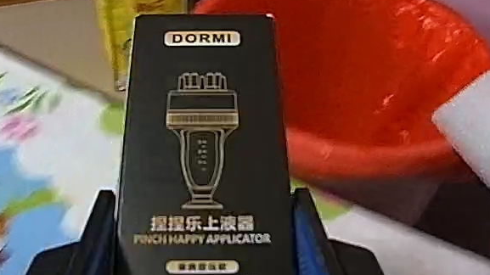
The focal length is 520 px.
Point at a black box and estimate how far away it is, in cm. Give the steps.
Pixel: (202, 163)
Edge pixels: (119, 181), (290, 181)
Span in pixels = 290 - 119 = 171 px
Real span ~ 3.8 cm
Distance = focal length * real span / span in pixels = 520 * 3.8 / 171 = 11.6 cm
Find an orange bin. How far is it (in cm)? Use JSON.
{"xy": [342, 71], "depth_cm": 54.2}
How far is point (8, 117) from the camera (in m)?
0.376
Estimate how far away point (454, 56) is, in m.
0.436
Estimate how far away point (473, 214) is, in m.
0.523
